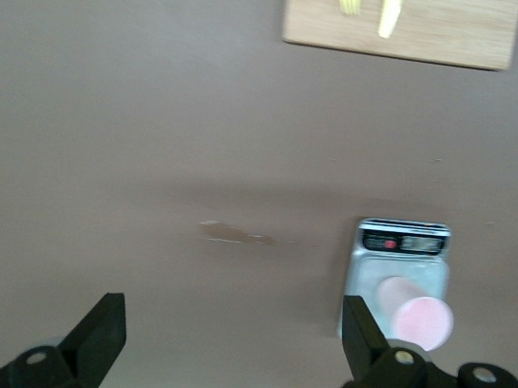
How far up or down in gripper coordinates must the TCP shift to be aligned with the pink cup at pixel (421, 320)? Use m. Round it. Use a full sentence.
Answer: For the arm to point straight at the pink cup at pixel (421, 320), its up/down shift in the gripper's own frame is 0.17 m down.
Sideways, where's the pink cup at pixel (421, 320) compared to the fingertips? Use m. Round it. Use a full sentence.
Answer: The TCP must translate sideways to align with the pink cup at pixel (421, 320), by 0.22 m right.
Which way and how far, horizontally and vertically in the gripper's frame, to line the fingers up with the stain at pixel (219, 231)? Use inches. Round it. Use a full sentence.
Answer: To center the stain at pixel (219, 231) on the tool axis, the gripper moves 2 in left and 3 in down.
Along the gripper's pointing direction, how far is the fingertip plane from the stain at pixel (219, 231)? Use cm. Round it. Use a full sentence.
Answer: In the pointing direction, the distance still to close between the jaws and the stain at pixel (219, 231) is 38 cm.
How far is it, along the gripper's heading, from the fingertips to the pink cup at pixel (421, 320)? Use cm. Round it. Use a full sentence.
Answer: Along the tool axis, the pink cup at pixel (421, 320) sits beyond the tool tip by 29 cm.
